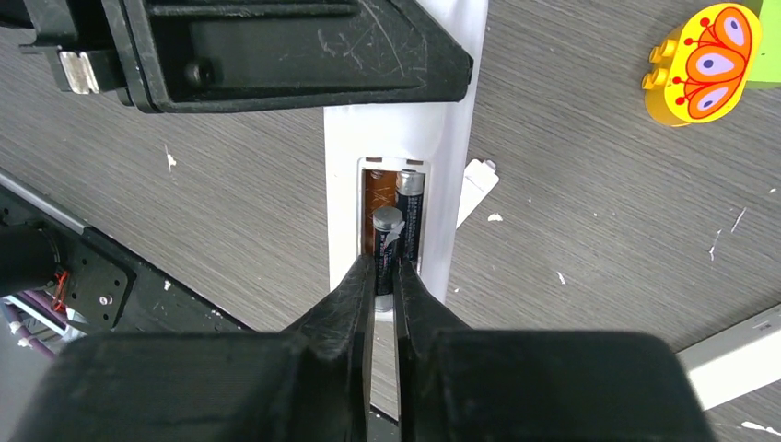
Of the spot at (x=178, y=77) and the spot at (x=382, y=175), the spot at (x=178, y=77) is higher.
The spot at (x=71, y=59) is 22 cm above the table.
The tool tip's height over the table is 16 cm.
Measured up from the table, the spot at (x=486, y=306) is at 0 cm.
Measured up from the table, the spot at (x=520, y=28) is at 0 cm.
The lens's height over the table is 30 cm.
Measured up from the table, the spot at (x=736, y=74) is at 3 cm.
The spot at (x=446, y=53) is 18 cm above the table.
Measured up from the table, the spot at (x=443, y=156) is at 16 cm.
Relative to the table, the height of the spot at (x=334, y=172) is 17 cm.
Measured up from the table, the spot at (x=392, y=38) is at 19 cm.
